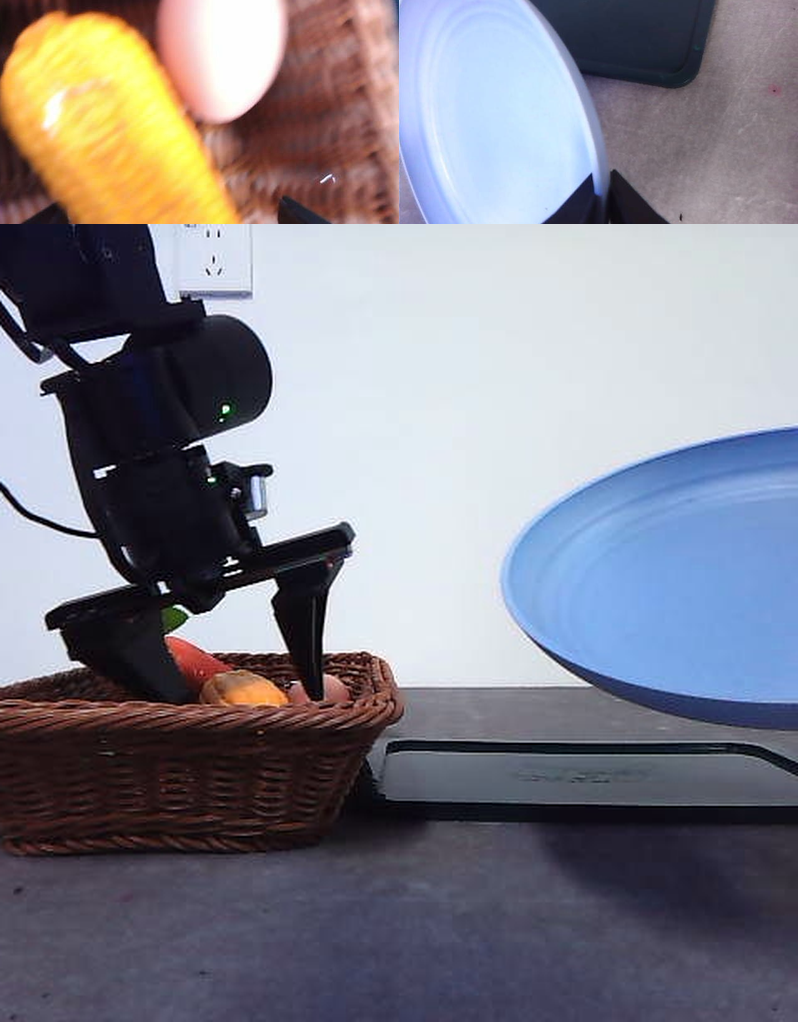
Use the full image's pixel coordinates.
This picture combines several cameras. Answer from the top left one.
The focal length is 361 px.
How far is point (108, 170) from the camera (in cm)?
10.1
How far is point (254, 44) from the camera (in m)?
0.120
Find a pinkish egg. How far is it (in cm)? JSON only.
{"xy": [223, 30], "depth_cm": 11.9}
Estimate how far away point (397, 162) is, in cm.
12.1
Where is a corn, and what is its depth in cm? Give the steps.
Position in the image: (128, 194)
Endpoints: (71, 218), (201, 140)
Size in the image = sqrt((201 - 71)**2 + (218 - 140)**2) = 152 px
True size ~ 4.6 cm
Distance from the camera = focal length * true size / size in the image = 361 * 4.6 / 152 = 10.9 cm
